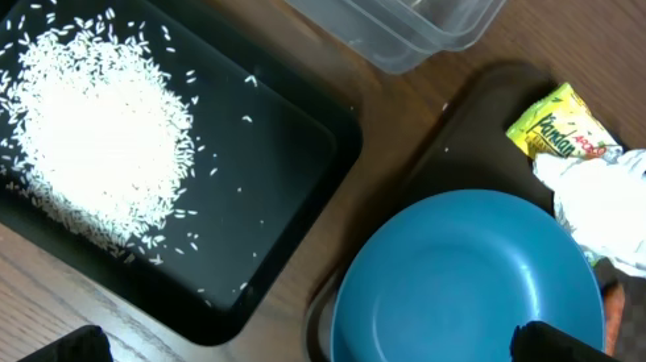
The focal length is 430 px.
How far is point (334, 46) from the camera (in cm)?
33.7
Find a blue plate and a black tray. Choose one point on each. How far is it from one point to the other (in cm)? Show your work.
Blue plate: at (471, 267), depth: about 34.0 cm
Black tray: at (281, 157), depth: about 32.5 cm
Difference across the image: about 17.3 cm
Depth difference = 34.0 - 32.5 = 1.5 cm
Distance = sqrt(difference across the image^2 + depth difference^2) = sqrt(17.3^2 + 1.5^2) = 17.4 cm
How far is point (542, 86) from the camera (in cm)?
36.0
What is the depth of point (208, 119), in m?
0.318
